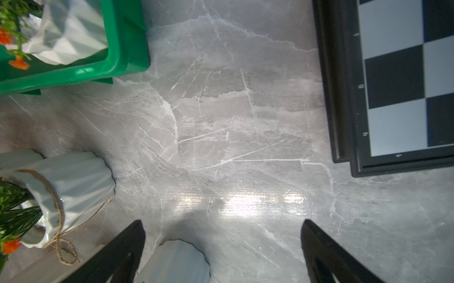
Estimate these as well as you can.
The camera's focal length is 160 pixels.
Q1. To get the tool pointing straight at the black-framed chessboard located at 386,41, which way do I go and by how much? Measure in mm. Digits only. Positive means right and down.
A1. [118, -95]

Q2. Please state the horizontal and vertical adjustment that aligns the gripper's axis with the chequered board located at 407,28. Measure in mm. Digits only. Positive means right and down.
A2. [128, -102]

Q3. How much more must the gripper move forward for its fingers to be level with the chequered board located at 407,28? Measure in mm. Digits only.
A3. 70

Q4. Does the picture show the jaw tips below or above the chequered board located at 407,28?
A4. Below.

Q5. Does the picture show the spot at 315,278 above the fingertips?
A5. No.

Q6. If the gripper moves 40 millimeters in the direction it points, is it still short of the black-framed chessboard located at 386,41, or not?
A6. Yes.

